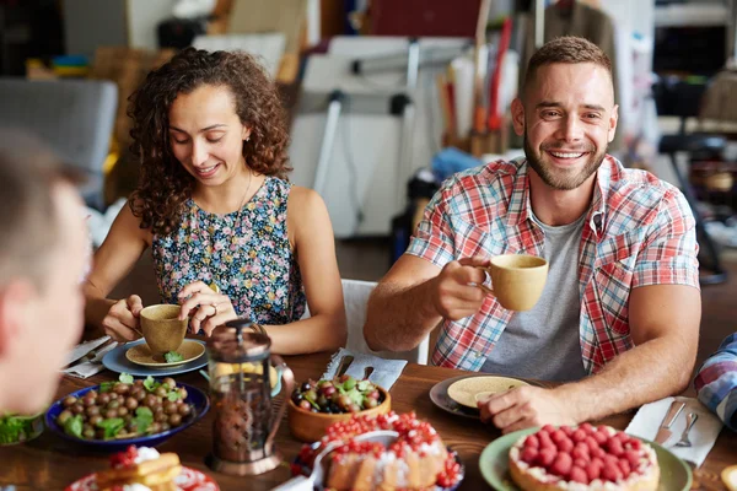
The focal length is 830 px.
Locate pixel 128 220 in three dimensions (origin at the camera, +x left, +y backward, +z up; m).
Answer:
(0.58, -2.00, 0.06)

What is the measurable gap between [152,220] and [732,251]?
450cm

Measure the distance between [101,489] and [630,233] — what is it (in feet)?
3.86

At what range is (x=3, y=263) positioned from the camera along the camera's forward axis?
2.19 feet

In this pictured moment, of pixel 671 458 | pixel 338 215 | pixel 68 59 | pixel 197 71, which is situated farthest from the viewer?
pixel 68 59

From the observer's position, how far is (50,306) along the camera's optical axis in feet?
2.36

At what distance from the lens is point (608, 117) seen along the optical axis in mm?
1783

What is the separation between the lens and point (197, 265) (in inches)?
77.1

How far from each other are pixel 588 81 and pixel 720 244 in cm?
421

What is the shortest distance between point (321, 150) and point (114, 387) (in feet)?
13.5

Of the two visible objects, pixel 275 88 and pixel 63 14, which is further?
pixel 63 14

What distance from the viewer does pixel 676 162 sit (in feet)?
16.0

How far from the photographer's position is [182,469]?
1071 millimetres

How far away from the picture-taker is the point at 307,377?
4.93ft

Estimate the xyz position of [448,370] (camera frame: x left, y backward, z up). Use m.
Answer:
(-0.15, -1.52, -0.23)

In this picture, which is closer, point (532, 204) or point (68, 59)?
point (532, 204)

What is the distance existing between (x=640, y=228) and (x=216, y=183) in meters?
0.92

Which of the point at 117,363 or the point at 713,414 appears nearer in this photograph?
the point at 713,414

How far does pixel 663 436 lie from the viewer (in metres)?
1.24

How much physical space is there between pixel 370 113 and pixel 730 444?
4350mm

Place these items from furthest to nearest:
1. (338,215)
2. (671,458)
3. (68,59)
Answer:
(68,59), (338,215), (671,458)

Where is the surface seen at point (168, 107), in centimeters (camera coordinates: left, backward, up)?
(44, -182, 30)

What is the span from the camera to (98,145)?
4055mm
